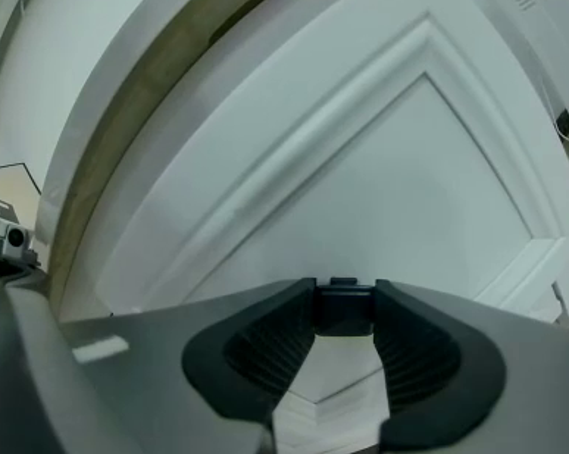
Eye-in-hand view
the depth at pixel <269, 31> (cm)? 15.5 cm.
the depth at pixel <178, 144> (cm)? 20.4 cm.
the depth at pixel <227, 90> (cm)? 17.9 cm.
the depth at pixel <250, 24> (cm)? 15.6 cm.
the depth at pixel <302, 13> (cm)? 14.4 cm.
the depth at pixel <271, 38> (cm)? 15.7 cm.
